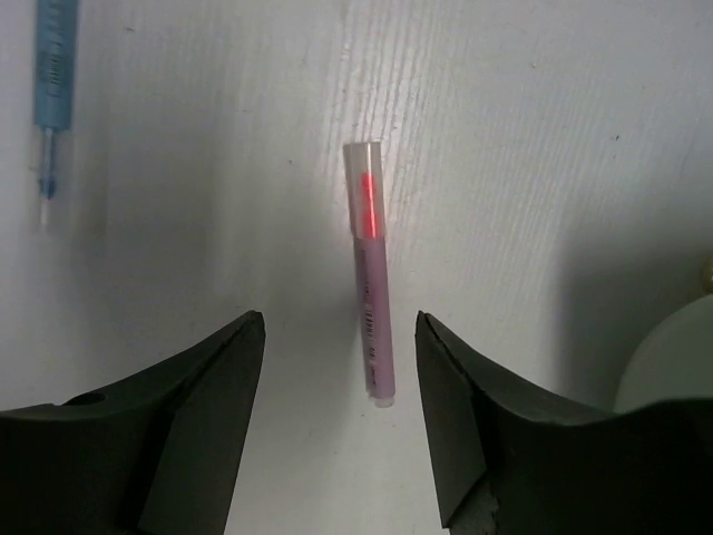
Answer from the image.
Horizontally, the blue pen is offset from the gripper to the left.
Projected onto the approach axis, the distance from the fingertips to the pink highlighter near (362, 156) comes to 6.9 centimetres.
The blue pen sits 15.3 centimetres from the camera.
